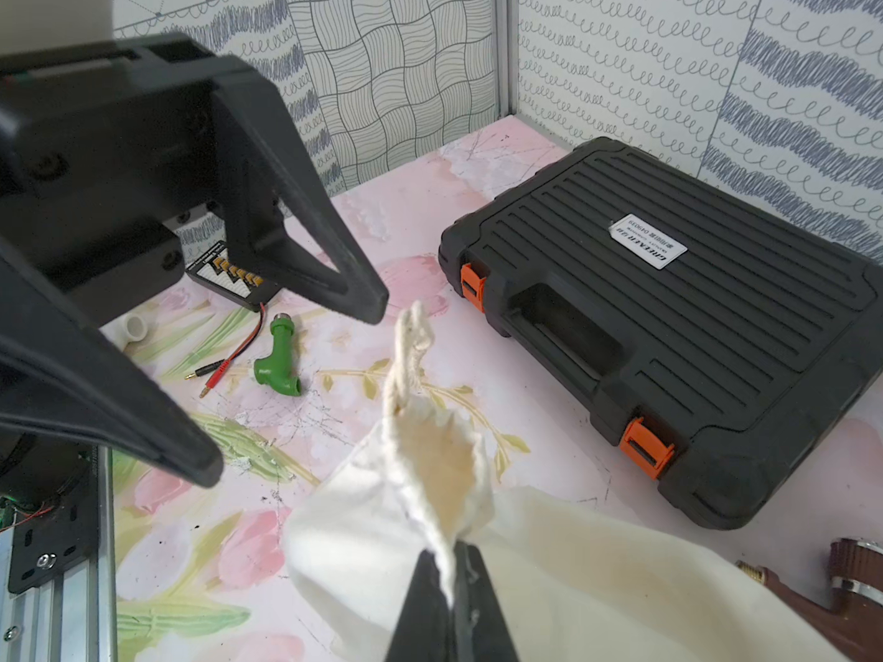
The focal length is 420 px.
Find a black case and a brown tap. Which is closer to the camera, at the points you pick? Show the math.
Black case: pixel (734, 345), depth ≈ 34.2 cm
Brown tap: pixel (867, 573), depth ≈ 28.2 cm
Depths: 28.2 < 34.2
Answer: brown tap
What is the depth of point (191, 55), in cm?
13.6
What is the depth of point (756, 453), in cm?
29.1
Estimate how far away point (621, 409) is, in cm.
33.5
